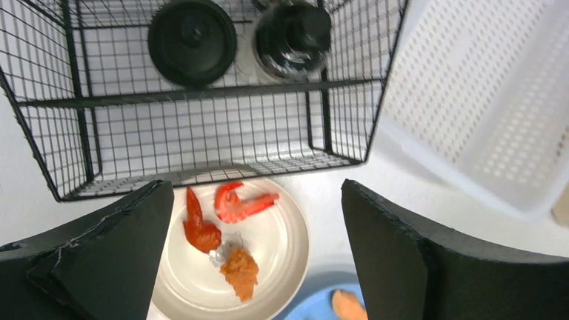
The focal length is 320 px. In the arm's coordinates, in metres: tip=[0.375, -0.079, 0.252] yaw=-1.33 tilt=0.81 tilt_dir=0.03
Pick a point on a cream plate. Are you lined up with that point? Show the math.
Cream plate: at (195, 296)
Going straight down, the gripper lands at: (215, 147)
Offset right in the image ≈ -0.027 m
Offset up in the image ≈ -0.180 m
Image right, in the arm's axes = (cos(yaw), sin(yaw)) = (cos(-1.33), sin(-1.33)) = (0.238, -0.971)
Image up, in the arm's axes = (-sin(yaw), cos(yaw)) = (0.971, 0.238)
Move = offset right * image right + offset up * image up = -0.027 * (0.238, -0.971) + (-0.180) * (0.971, 0.238) = (-0.181, -0.017) m
Goal = tip + move = (0.375, -0.079) + (-0.181, -0.017) = (0.194, -0.096) m
Length of the move = sqrt((-0.181)^2 + (-0.017)^2) = 0.182 m
Lined up (within 0.02 m)? 0.182 >= 0.02, so no
